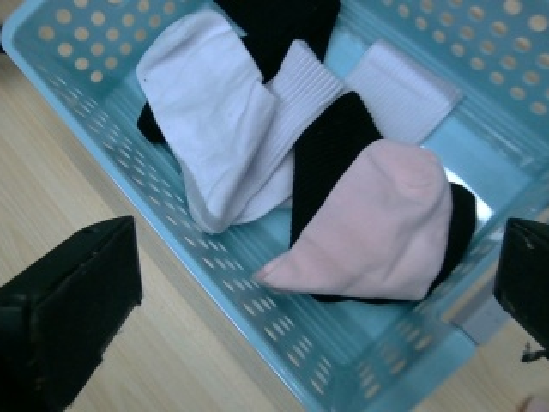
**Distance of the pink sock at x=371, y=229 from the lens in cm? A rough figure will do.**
20

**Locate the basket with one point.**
x=541, y=95

